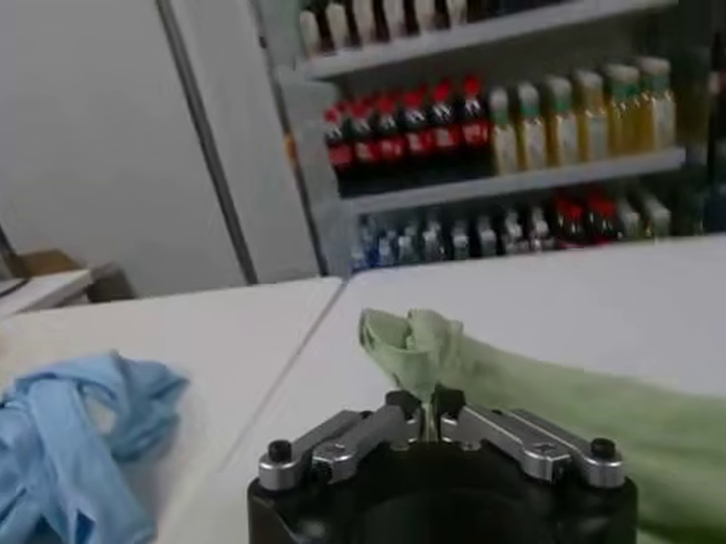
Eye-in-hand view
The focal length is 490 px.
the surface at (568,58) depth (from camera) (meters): 1.33
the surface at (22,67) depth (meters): 2.04
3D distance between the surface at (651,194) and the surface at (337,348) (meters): 1.19
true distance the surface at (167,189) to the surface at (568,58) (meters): 1.64
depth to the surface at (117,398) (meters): 0.39
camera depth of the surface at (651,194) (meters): 1.28
